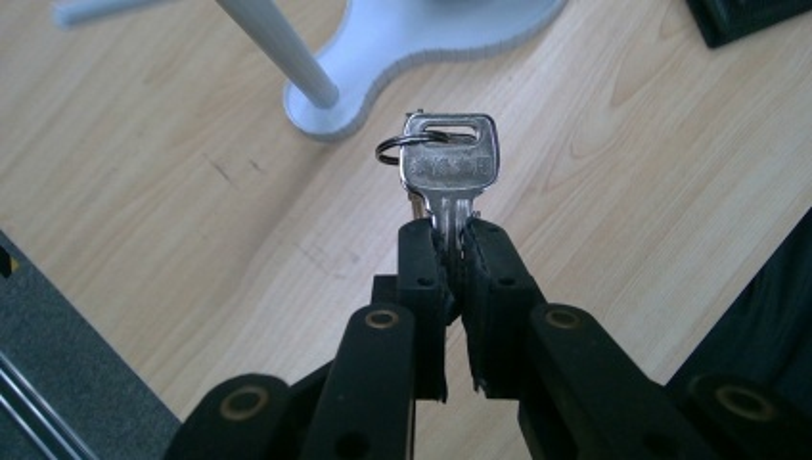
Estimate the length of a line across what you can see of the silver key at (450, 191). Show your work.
Actual size ≈ 3.4 cm
Opposite edges: (450, 115), (450, 257)
Size in the image = 257 - 115 = 142 px
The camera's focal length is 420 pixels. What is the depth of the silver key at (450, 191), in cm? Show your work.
Distance from the camera = focal length · actual size / size in the image = 420 · 3.4 / 142 = 10.1 cm
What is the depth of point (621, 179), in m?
0.266
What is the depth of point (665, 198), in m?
0.261
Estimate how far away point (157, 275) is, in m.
0.301
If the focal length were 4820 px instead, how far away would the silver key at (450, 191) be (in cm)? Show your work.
Distance from the camera = focal length · actual size / size in the image = 4820 · 3.4 / 142 = 115.4 cm
